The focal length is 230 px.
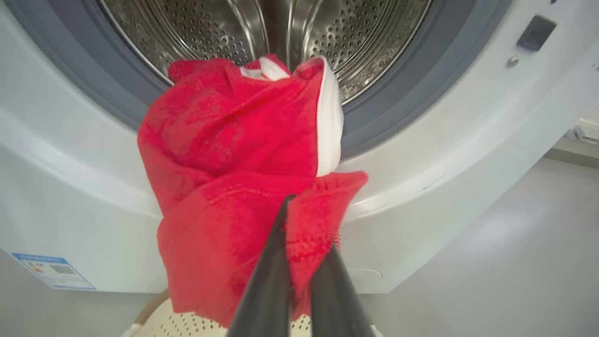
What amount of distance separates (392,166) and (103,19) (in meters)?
0.331

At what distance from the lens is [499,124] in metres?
0.213

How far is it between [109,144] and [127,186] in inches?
1.99

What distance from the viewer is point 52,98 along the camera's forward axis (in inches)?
7.98

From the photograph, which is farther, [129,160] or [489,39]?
[129,160]

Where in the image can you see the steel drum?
[375, 37]

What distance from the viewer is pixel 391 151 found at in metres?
0.246

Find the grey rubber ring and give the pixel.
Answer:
[70, 70]

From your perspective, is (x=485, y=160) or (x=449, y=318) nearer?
(x=485, y=160)

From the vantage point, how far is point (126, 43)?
235 mm

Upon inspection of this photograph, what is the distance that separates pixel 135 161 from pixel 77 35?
0.124 m

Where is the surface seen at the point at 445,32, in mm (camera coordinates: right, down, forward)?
(119, -120, 181)

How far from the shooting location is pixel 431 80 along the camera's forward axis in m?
0.205

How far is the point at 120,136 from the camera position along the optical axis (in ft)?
0.768

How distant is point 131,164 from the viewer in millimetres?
251

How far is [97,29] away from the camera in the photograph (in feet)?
0.665

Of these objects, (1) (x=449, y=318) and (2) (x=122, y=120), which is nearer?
(2) (x=122, y=120)

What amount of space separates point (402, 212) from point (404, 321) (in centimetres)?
32.5

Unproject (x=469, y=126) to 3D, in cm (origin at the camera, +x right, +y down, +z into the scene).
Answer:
(16.5, -5.2, 21.9)
